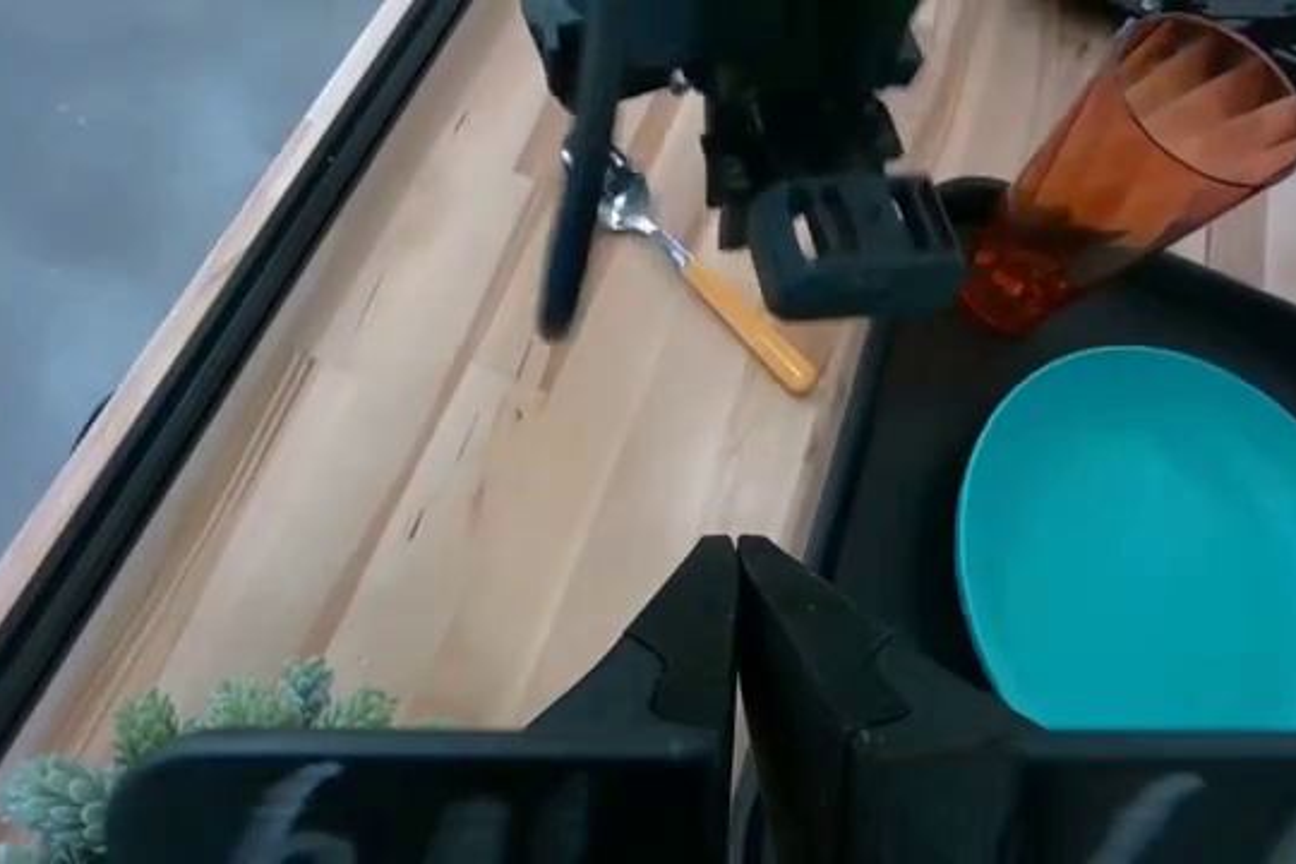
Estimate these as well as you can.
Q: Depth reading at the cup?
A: Around 352 mm.
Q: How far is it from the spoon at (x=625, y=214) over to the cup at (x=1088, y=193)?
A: Just about 232 mm.
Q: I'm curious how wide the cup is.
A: 77 mm, roughly.
